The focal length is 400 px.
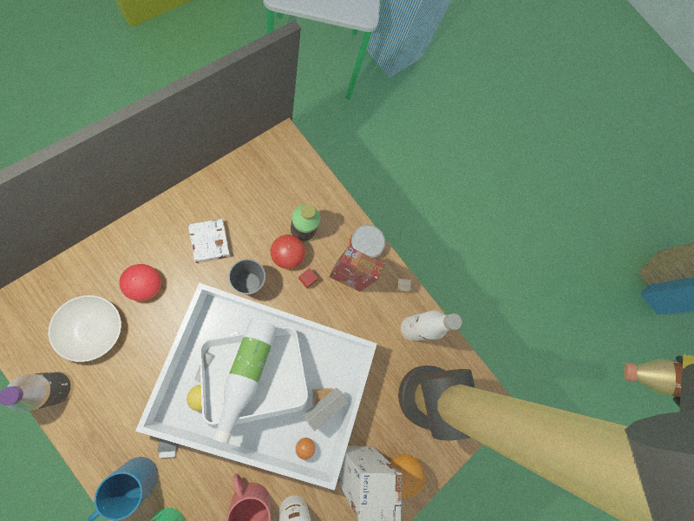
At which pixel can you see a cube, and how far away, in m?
(308,278), 0.920 m

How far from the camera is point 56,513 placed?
1.379 m

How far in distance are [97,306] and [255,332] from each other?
0.349 metres

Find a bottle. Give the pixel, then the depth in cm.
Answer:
[36,391], 69.7 cm

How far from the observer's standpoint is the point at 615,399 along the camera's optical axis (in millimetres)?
1869

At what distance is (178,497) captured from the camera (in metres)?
0.804

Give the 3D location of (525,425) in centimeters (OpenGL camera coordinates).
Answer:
(21.3, -19.7, -47.7)

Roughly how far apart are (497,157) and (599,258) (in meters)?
0.726

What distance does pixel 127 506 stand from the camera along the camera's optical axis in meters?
0.743

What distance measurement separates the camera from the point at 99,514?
686mm

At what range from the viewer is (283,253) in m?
0.882

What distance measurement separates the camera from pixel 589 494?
0.367 m

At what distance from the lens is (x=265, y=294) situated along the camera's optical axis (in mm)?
925

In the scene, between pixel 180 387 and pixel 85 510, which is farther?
pixel 85 510

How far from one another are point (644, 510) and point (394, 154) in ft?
5.848

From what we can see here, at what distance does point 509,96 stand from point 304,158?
1.621 meters

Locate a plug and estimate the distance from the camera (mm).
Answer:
(166, 448), 809 mm

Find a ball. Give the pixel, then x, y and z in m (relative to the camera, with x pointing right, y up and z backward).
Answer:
[305,448], at (-0.086, -0.390, -0.827)

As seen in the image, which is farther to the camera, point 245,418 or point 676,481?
point 245,418

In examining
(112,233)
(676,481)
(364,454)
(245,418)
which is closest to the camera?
(676,481)

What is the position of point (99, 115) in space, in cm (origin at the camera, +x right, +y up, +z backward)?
(-106.4, 62.1, -171.1)
